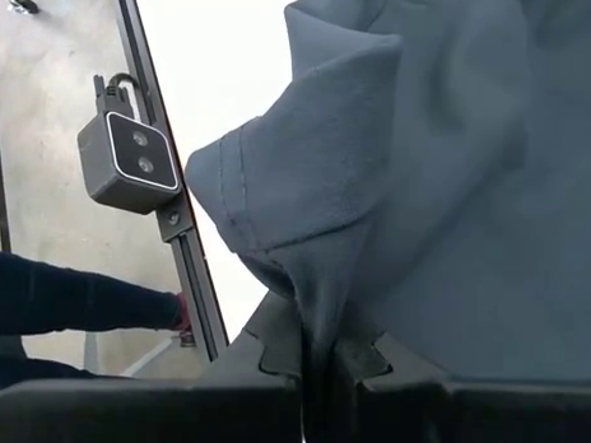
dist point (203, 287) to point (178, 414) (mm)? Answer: ~201 mm
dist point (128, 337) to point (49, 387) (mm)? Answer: ~1306 mm
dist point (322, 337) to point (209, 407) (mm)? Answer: ~48 mm
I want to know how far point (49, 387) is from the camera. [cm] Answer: ~3.3 cm
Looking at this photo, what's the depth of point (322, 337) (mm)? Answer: ~80 mm
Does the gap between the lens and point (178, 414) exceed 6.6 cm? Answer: nope
